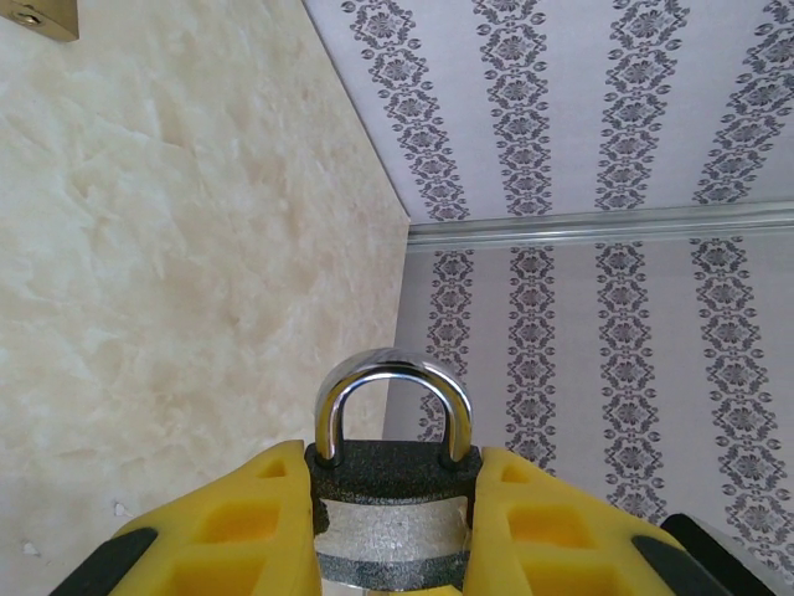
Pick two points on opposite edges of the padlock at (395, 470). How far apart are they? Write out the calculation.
Physical size ~ 3.0 cm
Opposite edges: (306, 458), (474, 482)
Size in pixels = sqrt((474 - 306)**2 + (482 - 458)**2) = 170 px
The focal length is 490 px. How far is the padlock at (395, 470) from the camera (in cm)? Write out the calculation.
Depth = focal length * physical size / size in pixels = 490 * 3.0 / 170 = 8.6 cm
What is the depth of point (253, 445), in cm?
41.1
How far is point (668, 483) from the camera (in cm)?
62.8
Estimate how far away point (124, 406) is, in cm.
28.8
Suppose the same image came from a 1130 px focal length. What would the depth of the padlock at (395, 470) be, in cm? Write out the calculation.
Depth = focal length * physical size / size in pixels = 1130 * 3.0 / 170 = 19.9 cm
